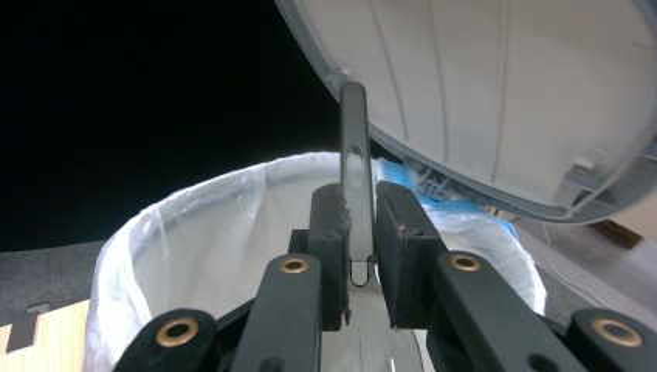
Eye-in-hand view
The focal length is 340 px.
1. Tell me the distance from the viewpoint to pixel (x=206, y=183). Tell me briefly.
About 8.3 in.
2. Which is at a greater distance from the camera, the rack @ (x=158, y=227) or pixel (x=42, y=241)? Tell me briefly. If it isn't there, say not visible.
not visible
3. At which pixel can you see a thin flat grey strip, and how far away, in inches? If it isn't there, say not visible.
(x=354, y=140), 4.2 in
